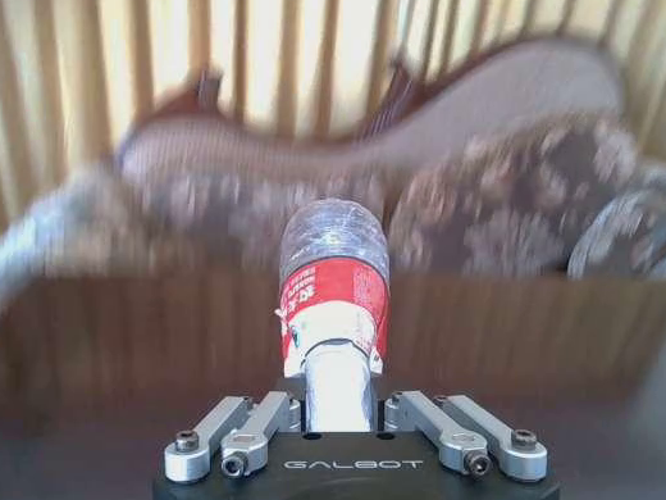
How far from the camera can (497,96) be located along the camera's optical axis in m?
1.61

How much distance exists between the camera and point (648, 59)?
7.513 feet

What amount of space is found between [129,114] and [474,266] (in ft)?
4.77

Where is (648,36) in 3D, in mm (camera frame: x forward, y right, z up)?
(2262, 1360, 919)

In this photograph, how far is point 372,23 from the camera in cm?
198.0

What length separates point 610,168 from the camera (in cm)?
147.6

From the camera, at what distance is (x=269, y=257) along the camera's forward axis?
1.36 metres

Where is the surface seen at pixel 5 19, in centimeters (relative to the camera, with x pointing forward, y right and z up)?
(178.9, -117.8, 82.8)

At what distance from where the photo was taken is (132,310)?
15.42 inches

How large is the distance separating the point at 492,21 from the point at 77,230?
184.7cm

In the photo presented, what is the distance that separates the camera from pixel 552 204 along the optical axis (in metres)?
1.48

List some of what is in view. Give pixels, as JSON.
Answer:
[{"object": "bottle", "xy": [333, 271]}]

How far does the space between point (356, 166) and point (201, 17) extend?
931mm

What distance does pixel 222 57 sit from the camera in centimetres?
196.7

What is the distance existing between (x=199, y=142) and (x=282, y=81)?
26.81 inches

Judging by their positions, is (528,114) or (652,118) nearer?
(528,114)

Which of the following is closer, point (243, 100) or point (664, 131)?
point (243, 100)

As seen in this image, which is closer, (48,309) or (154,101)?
(48,309)
